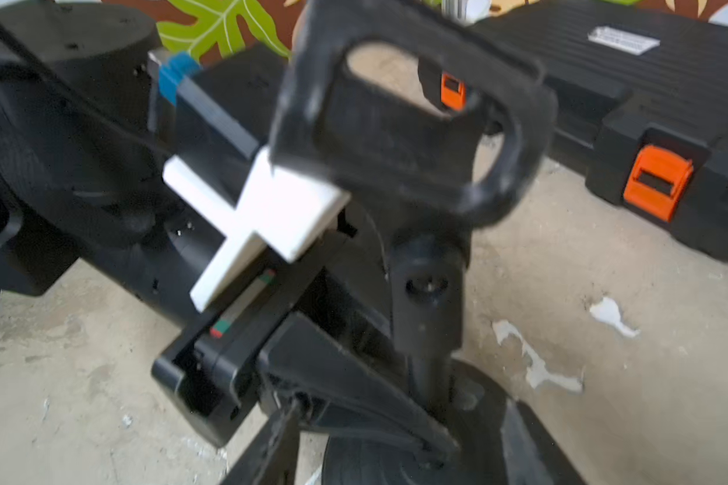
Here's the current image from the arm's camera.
hand-cam up/down offset from the gripper axis to the black tool case at x=711, y=120 (metres; use signs: + is down) = -0.010
sideways alignment to the black tool case at x=711, y=120 (metres; use signs: + is right) = 0.231
